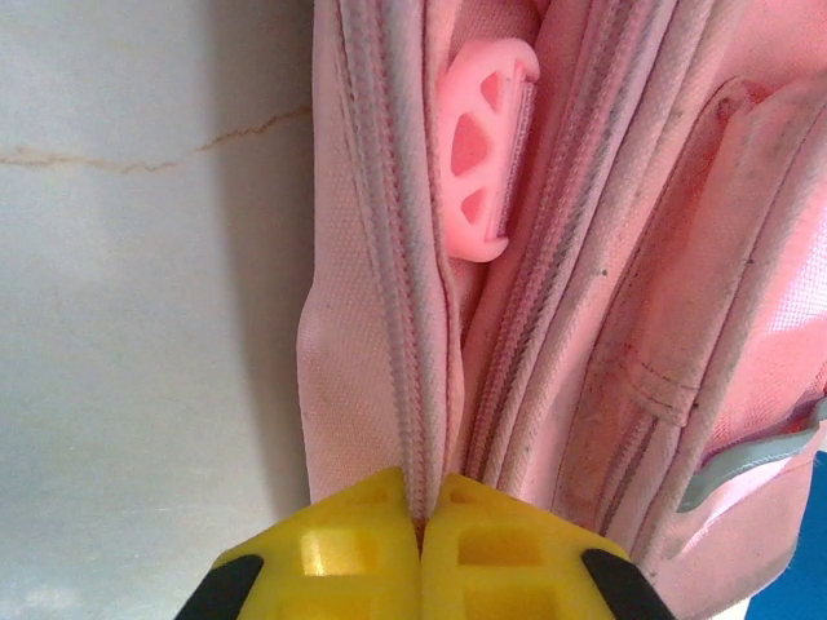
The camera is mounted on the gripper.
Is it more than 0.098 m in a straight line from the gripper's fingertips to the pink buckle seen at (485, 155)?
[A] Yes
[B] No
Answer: B
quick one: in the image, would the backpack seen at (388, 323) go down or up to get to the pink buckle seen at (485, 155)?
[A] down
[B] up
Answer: B
